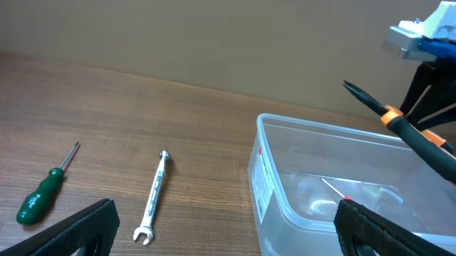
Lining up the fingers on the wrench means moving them 8.9 centimetres left and 13.4 centimetres down.
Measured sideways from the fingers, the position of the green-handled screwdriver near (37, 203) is 20.0 centimetres left.
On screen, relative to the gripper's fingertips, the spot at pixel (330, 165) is higher.
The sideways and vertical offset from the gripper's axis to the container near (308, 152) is 12.6 centimetres right and 12.3 centimetres down.
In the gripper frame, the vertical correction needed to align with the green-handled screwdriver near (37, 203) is 10.3 centimetres down.
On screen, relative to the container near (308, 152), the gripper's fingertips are lower.
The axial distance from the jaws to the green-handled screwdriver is 10.9 centimetres.
